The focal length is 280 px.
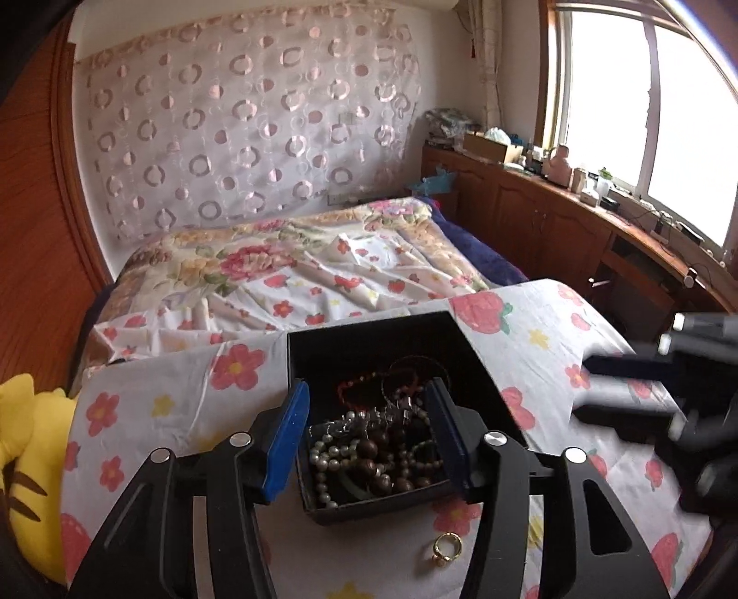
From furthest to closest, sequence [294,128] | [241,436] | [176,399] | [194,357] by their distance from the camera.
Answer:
[294,128] → [194,357] → [176,399] → [241,436]

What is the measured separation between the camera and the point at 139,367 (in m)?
0.23

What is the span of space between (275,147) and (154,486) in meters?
1.93

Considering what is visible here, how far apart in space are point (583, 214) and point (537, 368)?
119.1 cm

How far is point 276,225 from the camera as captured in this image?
114.9cm

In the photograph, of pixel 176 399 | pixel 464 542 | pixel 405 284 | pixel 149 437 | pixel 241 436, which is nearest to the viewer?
pixel 241 436

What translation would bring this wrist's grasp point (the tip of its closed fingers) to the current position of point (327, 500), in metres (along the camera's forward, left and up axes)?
(0.019, 0.026, -0.083)

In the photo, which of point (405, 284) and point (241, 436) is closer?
point (241, 436)

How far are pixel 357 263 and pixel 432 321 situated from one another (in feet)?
2.24

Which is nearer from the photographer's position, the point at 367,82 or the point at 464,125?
the point at 367,82

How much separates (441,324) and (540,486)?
0.17 meters

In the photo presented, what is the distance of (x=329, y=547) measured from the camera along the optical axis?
133 millimetres

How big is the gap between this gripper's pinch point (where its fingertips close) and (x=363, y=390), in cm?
9.5

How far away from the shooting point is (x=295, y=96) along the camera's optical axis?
1.35 metres

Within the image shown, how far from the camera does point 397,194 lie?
6.588 feet

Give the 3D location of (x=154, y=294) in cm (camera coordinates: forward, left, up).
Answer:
(71.2, 67.8, 6.1)

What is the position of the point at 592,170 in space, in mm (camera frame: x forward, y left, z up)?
(1106, -1304, 837)

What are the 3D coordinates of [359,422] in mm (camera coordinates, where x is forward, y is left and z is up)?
(187, 6, -76)

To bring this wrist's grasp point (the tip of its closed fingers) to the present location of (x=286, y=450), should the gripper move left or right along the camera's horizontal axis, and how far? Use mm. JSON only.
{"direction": "left", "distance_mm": 25}

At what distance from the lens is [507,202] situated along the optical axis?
137.8 cm

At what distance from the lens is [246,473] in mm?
64

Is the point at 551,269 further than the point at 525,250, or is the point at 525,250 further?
the point at 525,250

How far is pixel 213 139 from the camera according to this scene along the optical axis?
131.4 cm

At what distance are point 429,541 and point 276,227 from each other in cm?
120.4

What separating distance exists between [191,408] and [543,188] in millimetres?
1554

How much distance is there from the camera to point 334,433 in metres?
0.18

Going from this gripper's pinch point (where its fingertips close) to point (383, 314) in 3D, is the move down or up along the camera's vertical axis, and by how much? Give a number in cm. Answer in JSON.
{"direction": "up", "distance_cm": 3.4}
